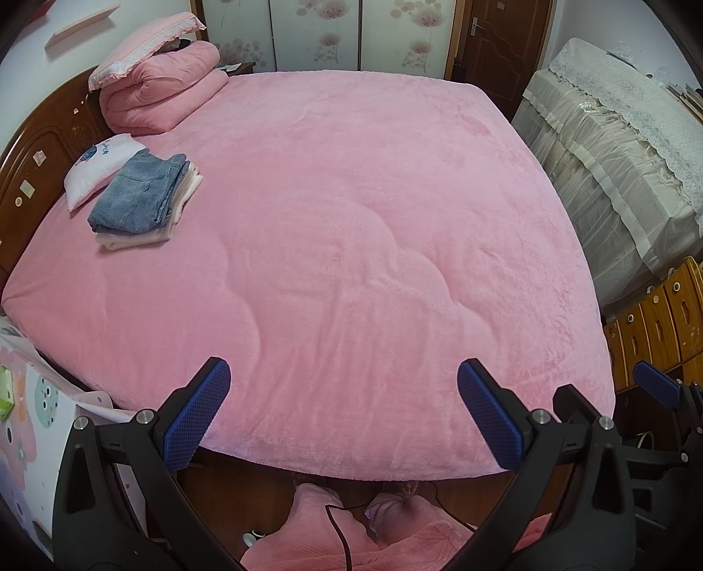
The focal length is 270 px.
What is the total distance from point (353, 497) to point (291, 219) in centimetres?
129.3

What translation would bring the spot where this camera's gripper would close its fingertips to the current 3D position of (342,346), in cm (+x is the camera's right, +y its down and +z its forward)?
(-0.4, 9.1, 41.2)

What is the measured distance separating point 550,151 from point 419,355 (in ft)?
7.745

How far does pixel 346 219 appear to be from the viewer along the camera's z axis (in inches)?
28.18

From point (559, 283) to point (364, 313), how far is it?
58.4 centimetres

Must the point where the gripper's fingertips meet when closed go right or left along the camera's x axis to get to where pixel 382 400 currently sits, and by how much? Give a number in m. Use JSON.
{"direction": "right", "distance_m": 0.072}

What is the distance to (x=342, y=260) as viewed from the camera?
25.58 inches

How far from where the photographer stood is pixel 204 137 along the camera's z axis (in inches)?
39.94

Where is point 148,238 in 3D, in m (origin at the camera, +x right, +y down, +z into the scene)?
(-0.618, -0.143, 0.696)

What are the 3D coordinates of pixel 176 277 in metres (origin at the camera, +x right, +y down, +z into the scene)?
(-0.455, -0.017, 0.645)

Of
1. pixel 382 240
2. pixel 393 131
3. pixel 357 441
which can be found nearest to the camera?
pixel 357 441

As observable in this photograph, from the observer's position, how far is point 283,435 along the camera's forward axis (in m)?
0.456

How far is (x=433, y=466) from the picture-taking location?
16.65 inches

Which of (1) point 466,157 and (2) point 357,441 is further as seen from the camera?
(1) point 466,157

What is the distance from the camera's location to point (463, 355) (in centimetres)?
52.2

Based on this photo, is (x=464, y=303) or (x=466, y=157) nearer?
(x=464, y=303)

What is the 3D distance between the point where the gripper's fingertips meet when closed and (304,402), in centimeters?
41.1

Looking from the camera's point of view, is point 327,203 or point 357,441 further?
point 327,203

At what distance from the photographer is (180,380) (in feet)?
1.658

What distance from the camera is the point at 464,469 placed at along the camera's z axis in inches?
16.22

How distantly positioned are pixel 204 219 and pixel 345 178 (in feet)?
1.494

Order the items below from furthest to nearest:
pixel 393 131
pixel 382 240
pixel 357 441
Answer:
pixel 393 131
pixel 382 240
pixel 357 441

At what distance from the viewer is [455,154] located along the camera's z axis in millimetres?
921

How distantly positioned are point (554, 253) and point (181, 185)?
1238mm

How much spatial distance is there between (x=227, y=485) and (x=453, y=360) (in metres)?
1.358

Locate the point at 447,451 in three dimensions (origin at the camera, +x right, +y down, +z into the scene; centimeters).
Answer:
(19.7, 32.1, 42.8)

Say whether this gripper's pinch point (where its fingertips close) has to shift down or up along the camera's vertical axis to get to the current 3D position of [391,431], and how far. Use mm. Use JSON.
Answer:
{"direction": "down", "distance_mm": 241}
